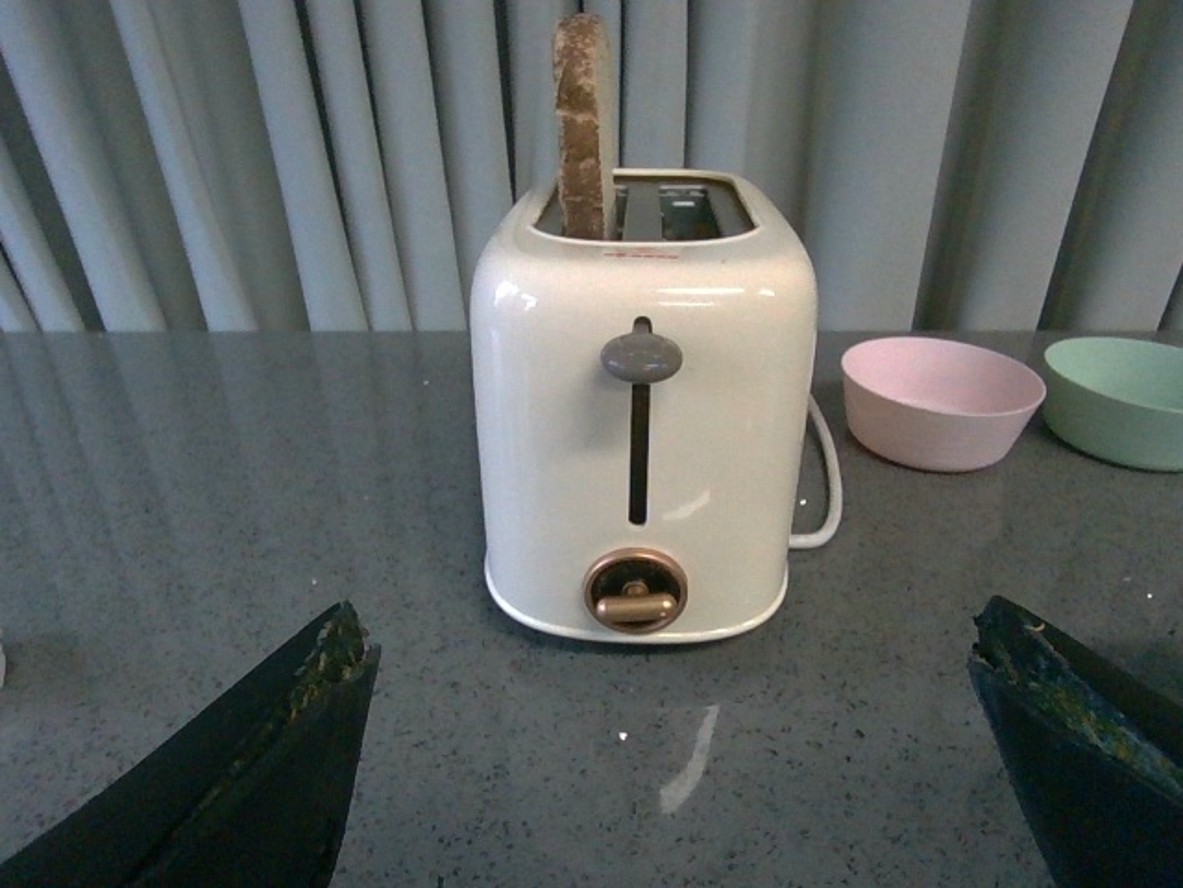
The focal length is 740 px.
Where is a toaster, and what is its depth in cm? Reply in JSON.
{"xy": [642, 359], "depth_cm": 21.6}
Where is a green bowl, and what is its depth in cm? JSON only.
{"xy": [1128, 411], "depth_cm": 41.2}
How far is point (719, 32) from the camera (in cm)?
51.7
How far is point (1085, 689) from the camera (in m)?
0.078
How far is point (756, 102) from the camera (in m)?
0.557
